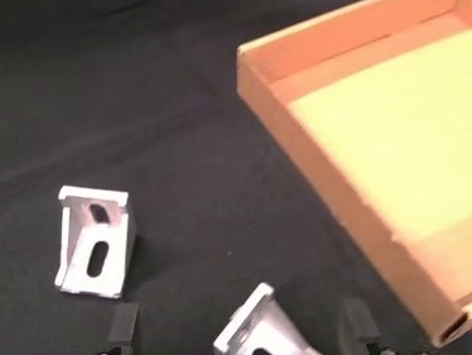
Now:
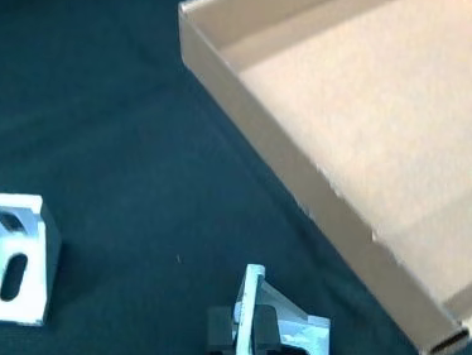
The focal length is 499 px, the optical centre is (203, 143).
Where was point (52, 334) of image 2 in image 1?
[125, 306]
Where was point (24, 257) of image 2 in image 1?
[106, 243]
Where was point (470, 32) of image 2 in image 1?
out of view
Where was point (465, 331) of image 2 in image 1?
[465, 315]
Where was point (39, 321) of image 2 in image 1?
[117, 294]
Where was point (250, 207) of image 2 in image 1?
[291, 215]
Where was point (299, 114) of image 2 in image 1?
[336, 140]
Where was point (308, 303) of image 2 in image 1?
[334, 294]
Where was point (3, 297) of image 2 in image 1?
[89, 274]
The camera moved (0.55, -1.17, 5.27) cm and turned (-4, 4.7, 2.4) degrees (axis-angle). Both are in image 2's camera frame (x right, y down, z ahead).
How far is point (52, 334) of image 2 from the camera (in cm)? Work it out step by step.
In image 1: (125, 306)
Lens distortion: small
Without the rotation = (125, 306) rotated by (4, -4.7, -2.4) degrees = (91, 274)
Parallax in y = 274 - 334 = -60 px
Pixels from centre = 274 - 143 = 131 px
Depth = (focal length * move down - pixels from centre * move ahead) / parallax = (499 * (-1.17) - 131 * 5.27) / (-60) = (-583.83 - 690.37) / (-60) = -1274.2 / (-60) = 21.2 cm
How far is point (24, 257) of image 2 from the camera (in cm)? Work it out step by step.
In image 1: (106, 243)
Lens distortion: small
Without the rotation = (106, 243) rotated by (4, -4.7, -2.4) degrees = (68, 214)
Parallax in x = 68 - 24 = 44 px
Pixels from centre = 68 - 203 = -135 px
Depth = (focal length * move right - pixels from centre * move ahead) / parallax = (499 * 0.55 - (-135) * 5.27) / 44 = (274.45 - (-711.45)) / 44 = 985.9 / 44 = 22.4 cm
